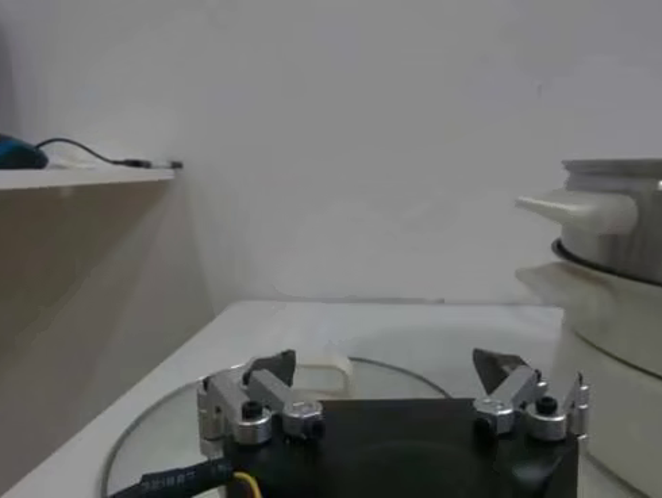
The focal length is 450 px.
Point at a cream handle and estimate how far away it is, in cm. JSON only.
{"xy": [599, 213], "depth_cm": 26.5}
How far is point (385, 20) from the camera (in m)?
0.625
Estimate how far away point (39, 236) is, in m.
0.724
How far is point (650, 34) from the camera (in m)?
0.599
